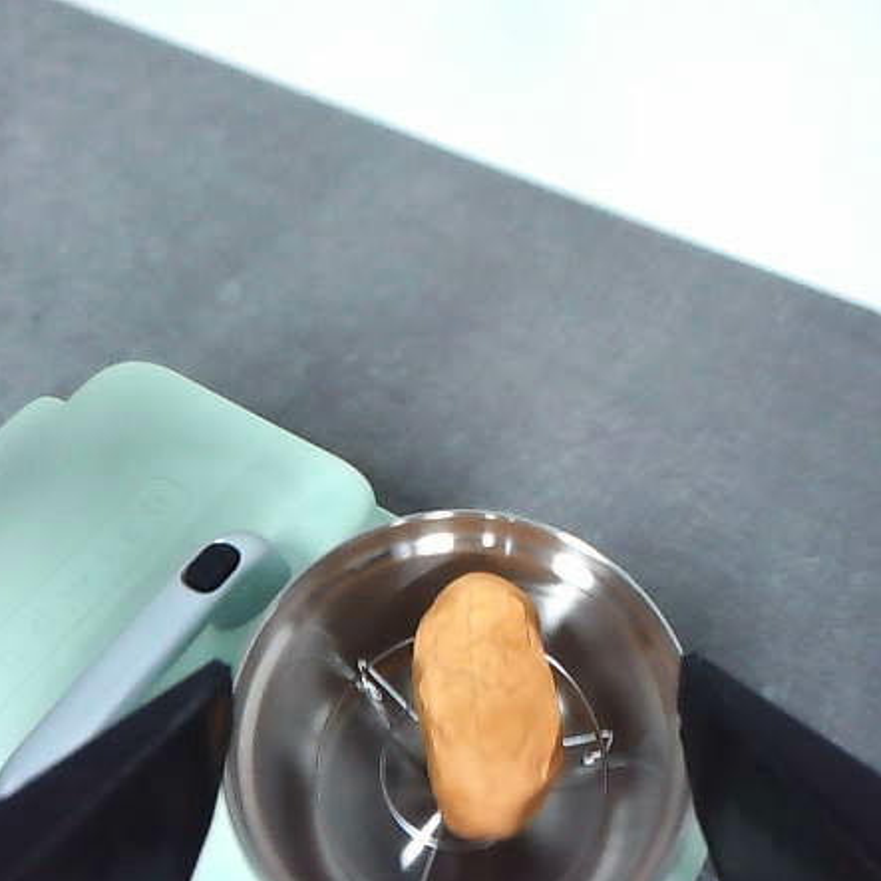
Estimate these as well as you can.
Question: By how much, and which way, is the potato located at 488,703 off to the side of the gripper, in millimeters? A rough figure will do.
Answer: right by 11

Question: Is the potato located at 488,703 beyond where the jaws end up after a 70mm advance along their pointing direction?
Answer: yes

